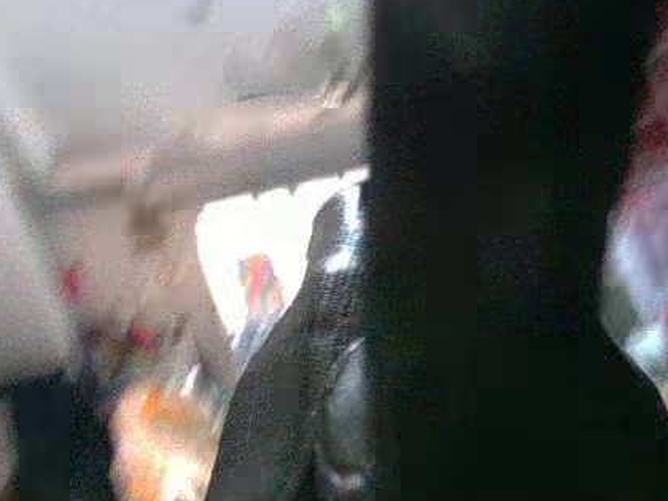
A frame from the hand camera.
I want to know how far the surface at (594, 29) is from the camera. Measure in inches.
Answer:
2.6
what is distance of the surface at (269, 425) to the camera
Measure in inches.
Answer:
2.6
So how far away from us is the surface at (584, 123) in this picture? Measure in inches.
Answer:
2.5
Range to the surface at (501, 280)? Measure in inches.
Answer:
2.6
